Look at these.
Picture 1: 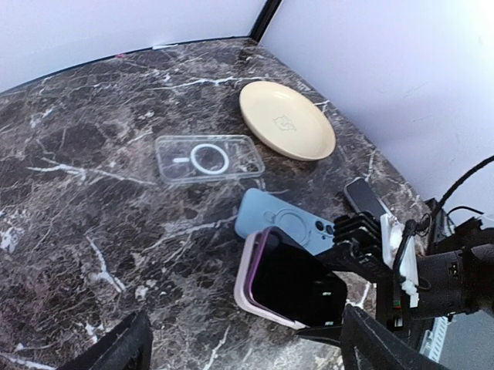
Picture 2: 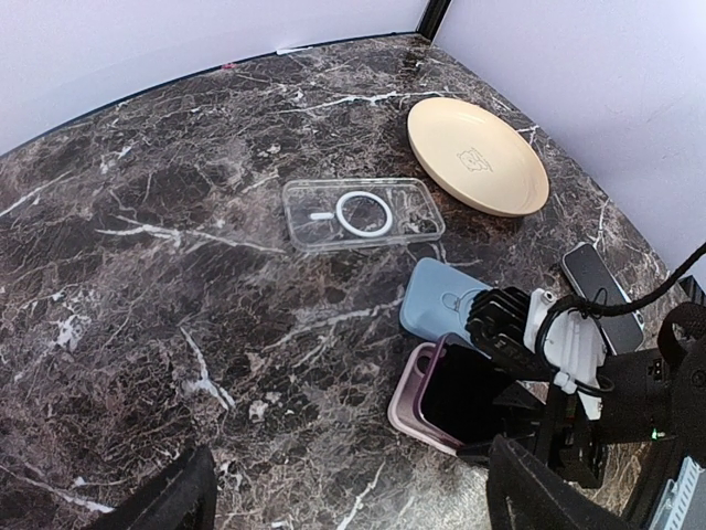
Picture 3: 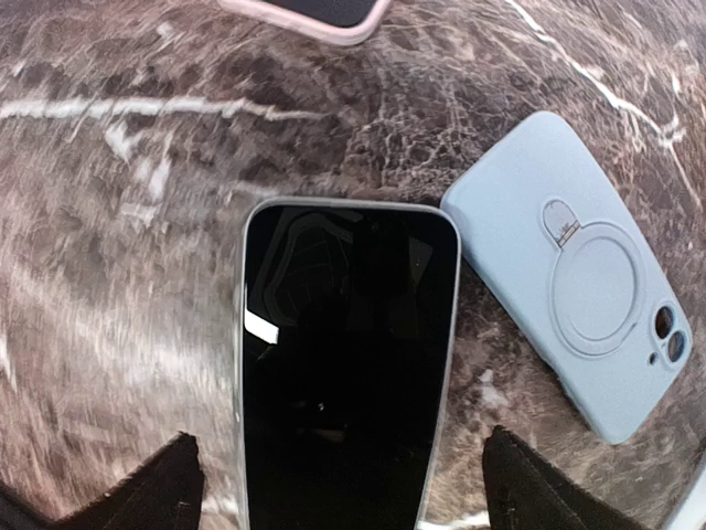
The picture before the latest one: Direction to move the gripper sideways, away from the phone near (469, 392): left.
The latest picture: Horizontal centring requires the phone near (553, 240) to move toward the left.
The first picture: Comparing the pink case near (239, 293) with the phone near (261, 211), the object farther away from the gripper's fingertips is the phone.
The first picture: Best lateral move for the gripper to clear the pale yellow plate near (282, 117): left.
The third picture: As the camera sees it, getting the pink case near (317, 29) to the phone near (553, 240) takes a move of 3.6 inches to the right, 3.3 inches down and 0.1 inches forward.
